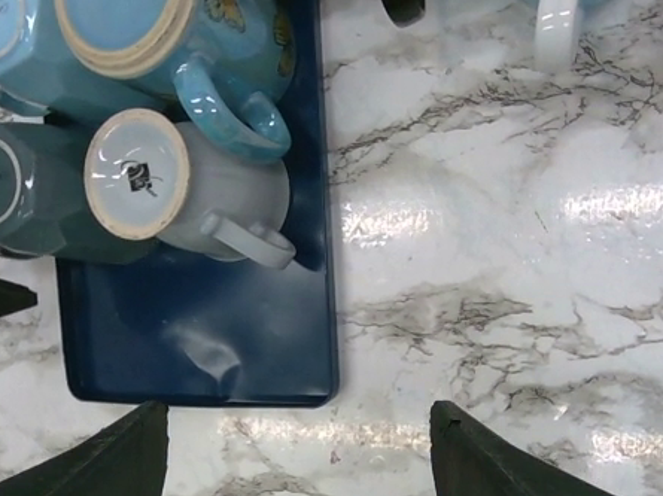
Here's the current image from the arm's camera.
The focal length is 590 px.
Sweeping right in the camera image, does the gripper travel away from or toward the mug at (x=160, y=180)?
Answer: away from
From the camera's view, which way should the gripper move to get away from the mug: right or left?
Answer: right
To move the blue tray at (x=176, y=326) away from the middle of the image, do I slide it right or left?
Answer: left
